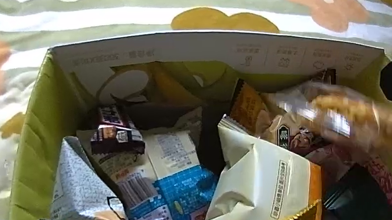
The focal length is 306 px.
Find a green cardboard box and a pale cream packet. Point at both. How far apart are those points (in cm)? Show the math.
Green cardboard box: pixel (26, 152), depth ≈ 17.0 cm
Pale cream packet: pixel (259, 181), depth ≈ 17.7 cm
Gap in the image plane ≈ 14.3 cm
Depth gap = 17.7 - 17.0 = 0.7 cm
Total distance = √(gap in the image plane² + depth gap²) = √(14.3² + 0.7²) = 14.3 cm
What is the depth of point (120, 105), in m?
0.27
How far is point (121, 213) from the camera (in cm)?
16.6
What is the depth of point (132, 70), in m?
0.24
